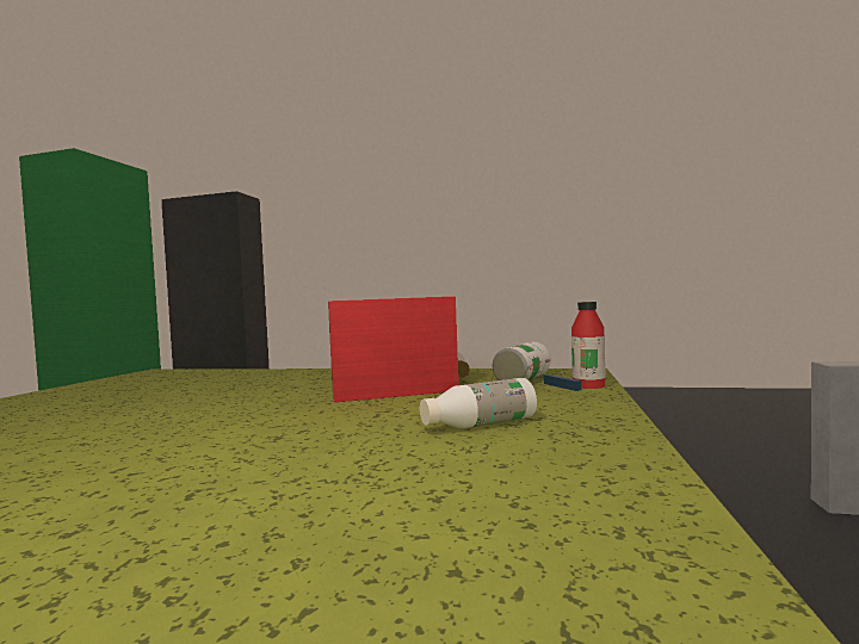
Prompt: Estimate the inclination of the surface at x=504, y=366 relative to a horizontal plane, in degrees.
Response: 90

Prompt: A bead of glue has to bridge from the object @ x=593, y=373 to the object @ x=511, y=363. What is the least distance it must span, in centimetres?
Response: 5.9

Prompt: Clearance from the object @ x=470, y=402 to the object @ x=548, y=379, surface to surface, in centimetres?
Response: 17.2

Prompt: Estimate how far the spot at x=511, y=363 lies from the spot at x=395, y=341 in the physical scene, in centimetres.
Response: 20.4

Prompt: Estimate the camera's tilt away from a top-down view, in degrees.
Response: 87

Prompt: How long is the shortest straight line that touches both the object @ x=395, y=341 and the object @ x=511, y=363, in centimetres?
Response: 7.2

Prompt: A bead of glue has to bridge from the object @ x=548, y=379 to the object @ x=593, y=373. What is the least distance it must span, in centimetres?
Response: 1.0

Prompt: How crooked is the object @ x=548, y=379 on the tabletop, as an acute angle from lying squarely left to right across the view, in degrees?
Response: 64

